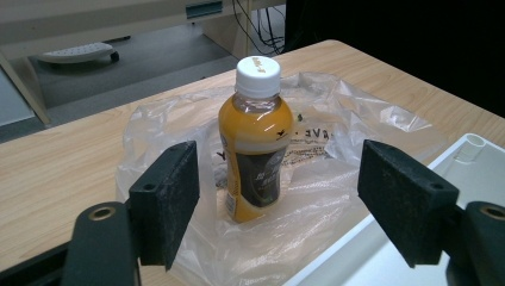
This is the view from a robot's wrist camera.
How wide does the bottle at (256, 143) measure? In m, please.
Close to 0.05m.
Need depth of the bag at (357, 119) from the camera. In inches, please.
The depth is 12in.
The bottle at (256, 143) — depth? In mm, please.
182mm, roughly.
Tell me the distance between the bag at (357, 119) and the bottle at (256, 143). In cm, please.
About 19cm, straight-line.
